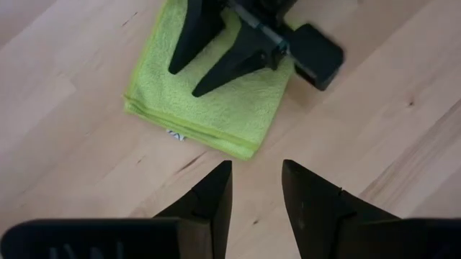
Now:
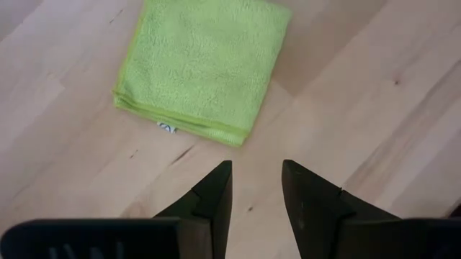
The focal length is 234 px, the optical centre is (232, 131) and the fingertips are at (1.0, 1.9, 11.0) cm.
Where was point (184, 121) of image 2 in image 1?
[194, 131]
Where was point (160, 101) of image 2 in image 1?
[171, 109]
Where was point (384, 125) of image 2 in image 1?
[395, 146]
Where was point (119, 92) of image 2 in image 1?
[130, 97]
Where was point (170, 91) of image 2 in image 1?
[181, 98]
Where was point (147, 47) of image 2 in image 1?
[161, 52]
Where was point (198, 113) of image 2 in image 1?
[209, 123]
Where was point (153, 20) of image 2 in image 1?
[168, 25]
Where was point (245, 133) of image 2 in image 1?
[255, 147]
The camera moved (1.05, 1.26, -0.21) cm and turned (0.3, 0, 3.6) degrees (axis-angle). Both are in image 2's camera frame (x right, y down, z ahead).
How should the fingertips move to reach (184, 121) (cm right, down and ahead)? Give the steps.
Same point in image 1: (194, 131)
Lens distortion: small, but there's too little parallax to triangulate reliably
Depth by eye ≈ 23.3 cm
Right of the camera = (x - centre x) × depth / focal length = (184 - 232) × 23.3 / 234 = -4.8 cm
Down from the camera = (y - centre y) × depth / focal length = (121 - 131) × 23.3 / 234 = -1.0 cm
Offset = (right, down, depth) - fingertips = (-4.8, -1.0, 23.3) - (1.0, 1.9, 11.0) = (-5.8, -2.9, 12.3) cm
Would the fingertips close on that exact spot? no
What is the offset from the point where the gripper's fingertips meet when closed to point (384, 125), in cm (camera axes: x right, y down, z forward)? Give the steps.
Same point in image 1: (395, 146)
Lens distortion: small
Without the rotation = (395, 146) rotated by (-0.3, 0, -3.6) degrees = (396, 137)
Parallax in x = 396 - 384 = 12 px
Pixels from centre = 396 - 232 = 164 px
Depth = (focal length × move right - pixels from centre × move ahead) / parallax = (234 × 1.05 - 164 × (-0.21)) / 12 = (245.7 - (-34.44)) / 12 = 280.14 / 12 = 23.3 cm
Right of the camera ≈ 15.3 cm
Down from the camera ≈ -0.6 cm
Offset = (right, down, depth) - fingertips = (15.3, -0.6, 23.3) - (1.0, 1.9, 11.0) = (14.3, -2.5, 12.3) cm
Would the fingertips close on that exact spot? no
